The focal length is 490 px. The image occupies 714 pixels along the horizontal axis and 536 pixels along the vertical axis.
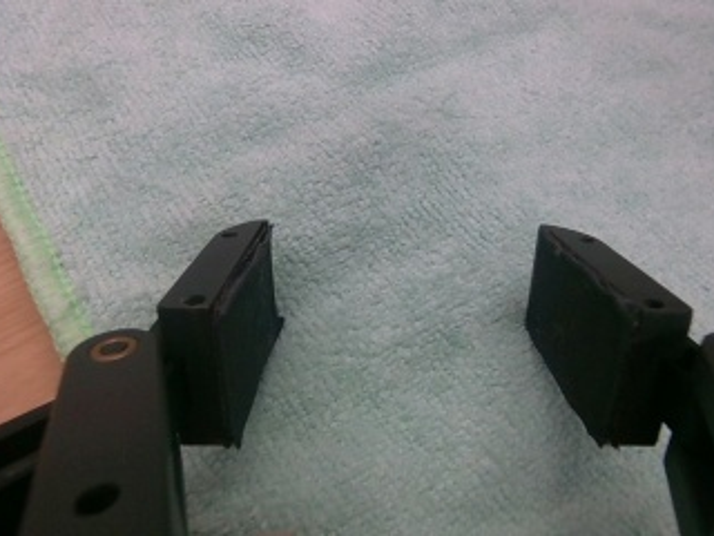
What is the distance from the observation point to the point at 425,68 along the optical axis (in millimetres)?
146

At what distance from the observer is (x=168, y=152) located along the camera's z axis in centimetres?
12.8

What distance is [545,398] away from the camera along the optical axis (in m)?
0.10

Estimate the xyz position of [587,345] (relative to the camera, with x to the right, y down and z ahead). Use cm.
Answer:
(3.6, 1.2, 7.5)

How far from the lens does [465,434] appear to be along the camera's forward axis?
97 mm

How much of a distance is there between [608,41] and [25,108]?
0.18m

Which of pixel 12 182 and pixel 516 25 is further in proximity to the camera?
pixel 516 25

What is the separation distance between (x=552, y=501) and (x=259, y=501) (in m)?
0.06

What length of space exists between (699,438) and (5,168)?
15.5cm

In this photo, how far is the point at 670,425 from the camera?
0.221 ft

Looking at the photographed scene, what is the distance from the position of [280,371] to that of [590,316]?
61 mm

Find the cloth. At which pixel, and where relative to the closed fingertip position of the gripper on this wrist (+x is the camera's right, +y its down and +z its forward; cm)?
(402, 135), offset (-0.1, -3.8, 2.0)

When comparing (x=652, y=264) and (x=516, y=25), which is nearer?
(x=652, y=264)

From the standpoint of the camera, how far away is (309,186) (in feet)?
0.41

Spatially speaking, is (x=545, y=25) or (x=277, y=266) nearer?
(x=277, y=266)

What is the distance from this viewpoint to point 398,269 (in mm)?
112

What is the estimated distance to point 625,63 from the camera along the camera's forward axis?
5.91 inches

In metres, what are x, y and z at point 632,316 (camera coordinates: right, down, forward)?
(0.038, 0.007, 0.065)
